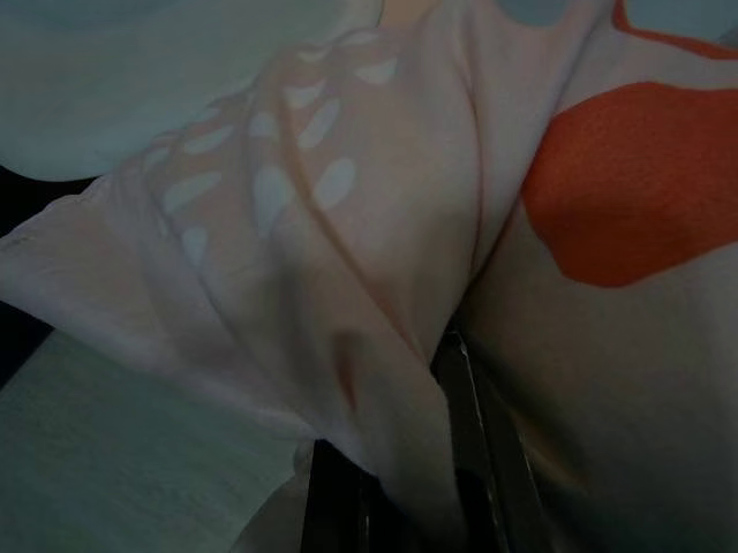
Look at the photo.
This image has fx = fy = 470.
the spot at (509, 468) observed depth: 2.6 inches
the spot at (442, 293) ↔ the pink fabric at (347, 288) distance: 0.7 inches
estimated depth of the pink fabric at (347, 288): 2.6 inches
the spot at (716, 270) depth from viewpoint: 3.3 inches
